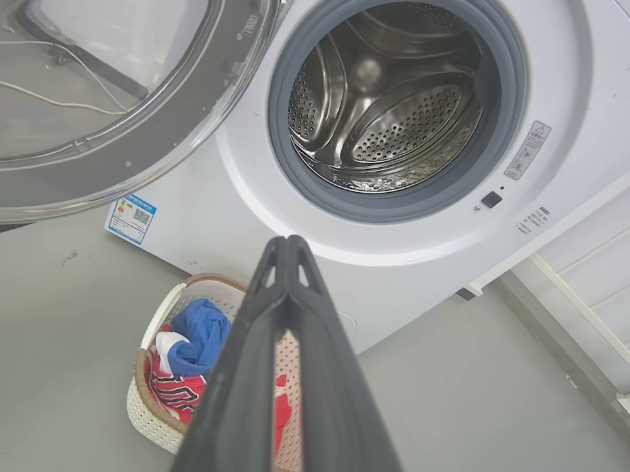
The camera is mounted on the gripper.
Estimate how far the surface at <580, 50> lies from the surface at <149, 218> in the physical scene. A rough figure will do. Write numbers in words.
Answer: Six hundred sixty-eight millimetres.
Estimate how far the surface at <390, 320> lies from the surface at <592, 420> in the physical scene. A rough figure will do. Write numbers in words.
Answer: One thousand three hundred thirty-nine millimetres.
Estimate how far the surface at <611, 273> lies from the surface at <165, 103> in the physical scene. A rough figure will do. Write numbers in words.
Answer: Two thousand forty-three millimetres.
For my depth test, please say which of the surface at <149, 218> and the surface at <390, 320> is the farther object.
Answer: The surface at <390, 320>.
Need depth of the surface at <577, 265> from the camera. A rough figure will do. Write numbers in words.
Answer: One thousand six hundred eighty-five millimetres.
